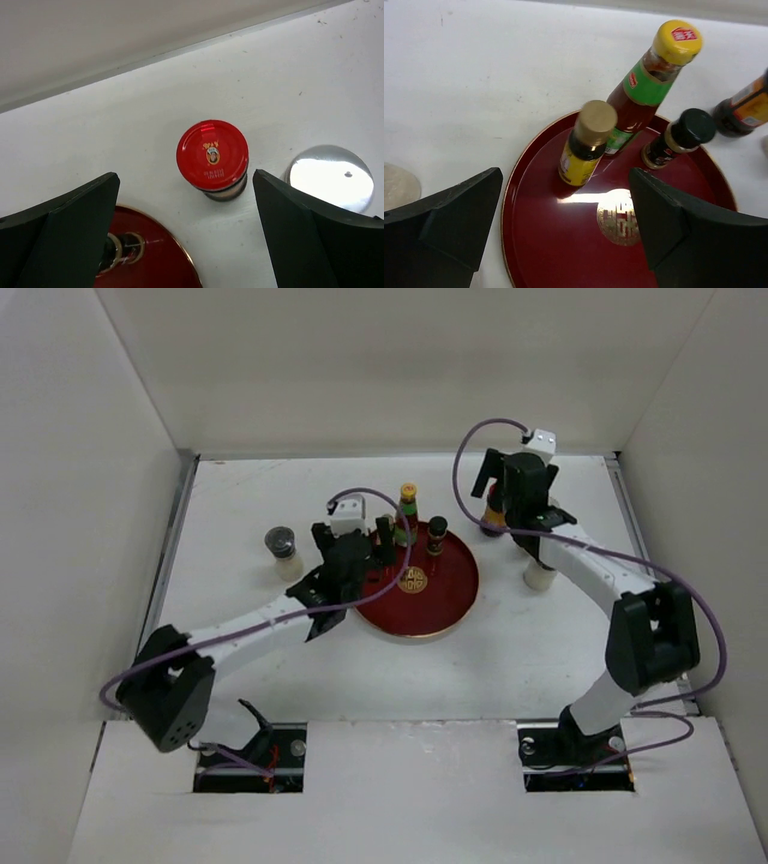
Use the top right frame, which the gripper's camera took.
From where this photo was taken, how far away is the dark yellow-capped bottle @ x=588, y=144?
0.189 metres.
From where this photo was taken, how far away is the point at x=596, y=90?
0.371 metres.
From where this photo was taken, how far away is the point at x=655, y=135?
0.352 metres.
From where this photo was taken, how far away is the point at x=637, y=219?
0.130 metres.
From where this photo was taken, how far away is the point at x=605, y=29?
0.424 metres.
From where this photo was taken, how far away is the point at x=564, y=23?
0.415 metres.
